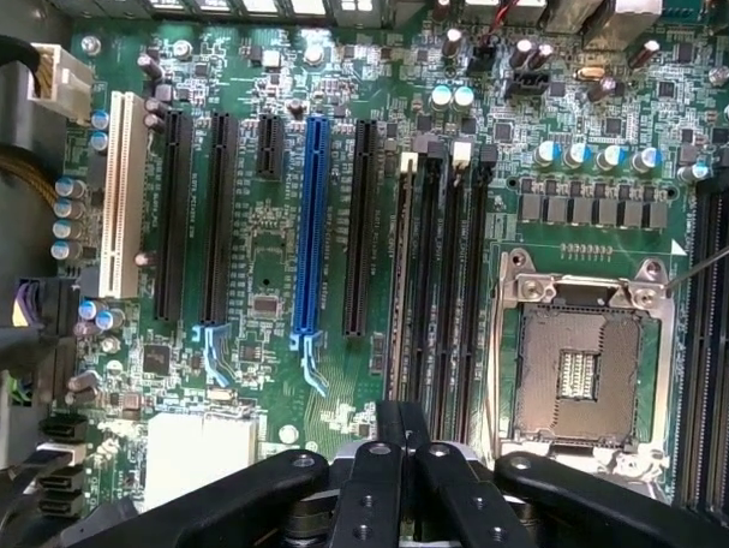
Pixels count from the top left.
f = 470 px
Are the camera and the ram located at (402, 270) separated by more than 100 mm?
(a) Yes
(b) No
a
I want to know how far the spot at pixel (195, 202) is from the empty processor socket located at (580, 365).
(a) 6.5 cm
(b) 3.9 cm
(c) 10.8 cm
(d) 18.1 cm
d
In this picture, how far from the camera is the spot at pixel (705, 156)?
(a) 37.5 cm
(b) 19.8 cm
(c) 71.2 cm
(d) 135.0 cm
b
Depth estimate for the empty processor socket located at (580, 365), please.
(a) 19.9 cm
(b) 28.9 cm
a
